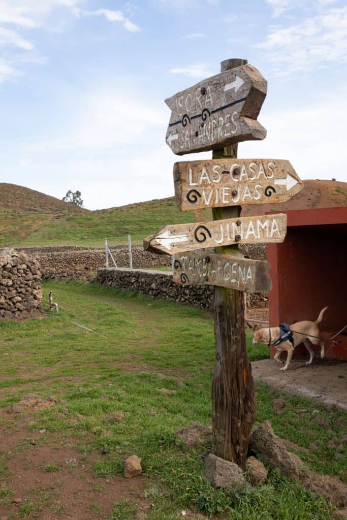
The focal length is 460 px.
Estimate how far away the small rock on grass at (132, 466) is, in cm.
426.2
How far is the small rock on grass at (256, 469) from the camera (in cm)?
411.7
